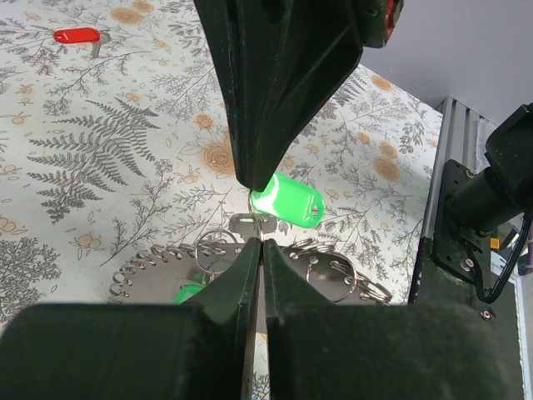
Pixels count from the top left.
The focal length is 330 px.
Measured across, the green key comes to 0.02 m.
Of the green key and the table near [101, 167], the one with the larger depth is the table.
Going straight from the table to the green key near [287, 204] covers 0.21 m.
